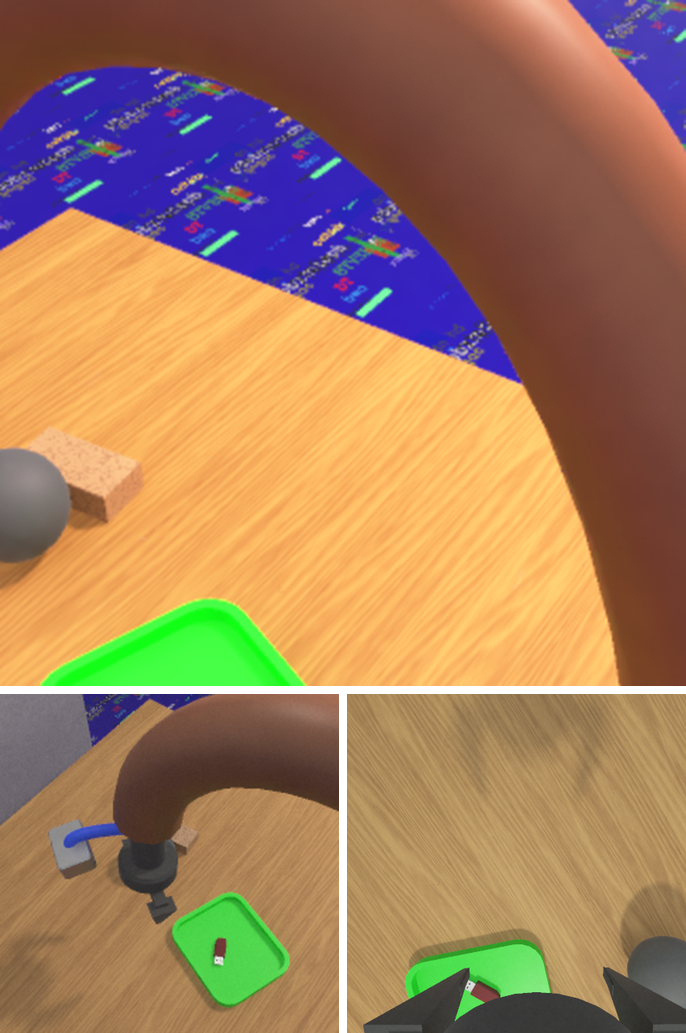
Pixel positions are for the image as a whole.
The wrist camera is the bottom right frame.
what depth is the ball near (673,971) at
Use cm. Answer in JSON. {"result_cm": 20.5}
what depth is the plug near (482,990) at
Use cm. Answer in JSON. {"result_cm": 27.3}
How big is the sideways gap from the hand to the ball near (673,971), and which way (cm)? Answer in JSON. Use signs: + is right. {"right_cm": 11.6}
